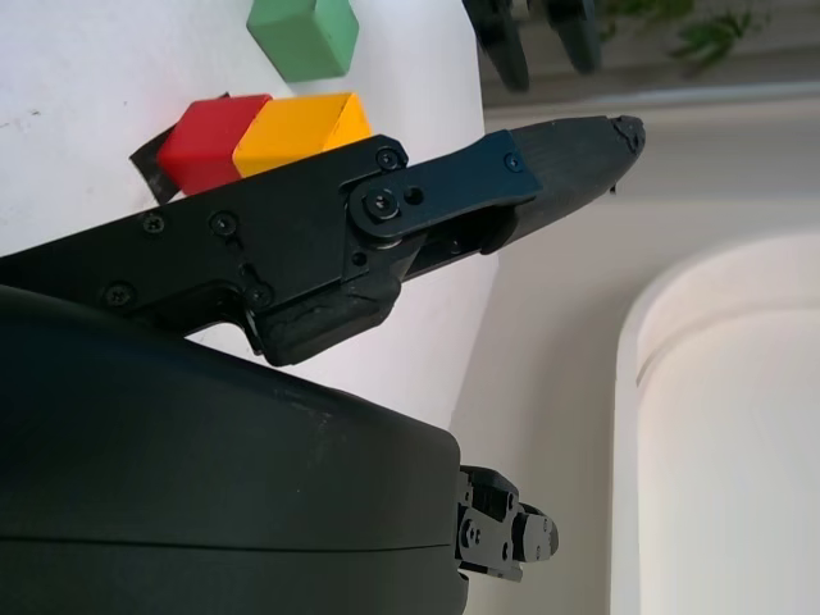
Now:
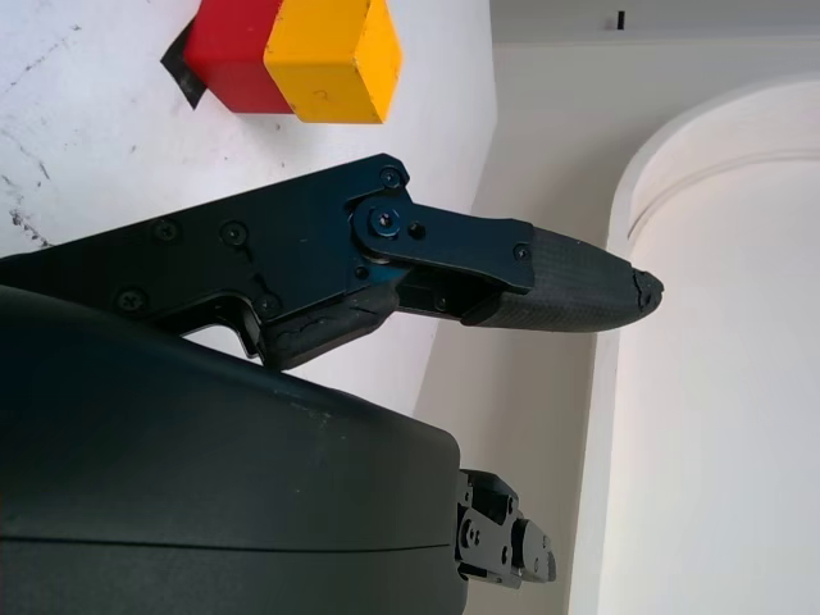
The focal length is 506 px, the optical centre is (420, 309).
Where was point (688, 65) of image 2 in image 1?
[680, 223]
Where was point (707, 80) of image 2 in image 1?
[700, 235]
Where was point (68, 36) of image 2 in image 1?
[23, 118]
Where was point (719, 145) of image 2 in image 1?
[720, 293]
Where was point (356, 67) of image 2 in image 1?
hidden
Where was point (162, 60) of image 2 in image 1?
[131, 157]
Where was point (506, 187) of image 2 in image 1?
[510, 331]
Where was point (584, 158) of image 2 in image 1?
[587, 304]
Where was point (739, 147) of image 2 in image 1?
[741, 296]
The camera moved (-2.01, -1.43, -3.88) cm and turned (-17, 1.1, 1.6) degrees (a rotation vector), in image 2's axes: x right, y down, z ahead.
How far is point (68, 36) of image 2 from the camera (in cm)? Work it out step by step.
Same point in image 1: (23, 118)
Lens distortion: small
With the camera's turn undone = (23, 118) rotated by (17, -1.1, -1.6) degrees = (-75, -73)
Disparity in x = -75 - 68 = -143 px
Pixels from centre = -75 - 420 = -495 px
Depth = (focal length * move right - pixels from centre * move ahead) / disparity = (506 * (-2.01) - (-495) * (-3.88)) / (-143) = (-1017.06 - 1920.6) / (-143) = -2937.66 / (-143) = 20.5 cm
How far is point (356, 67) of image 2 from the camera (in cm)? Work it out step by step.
Same point in image 1: hidden, so can't triangulate
Depth by eye ~ 23.6 cm
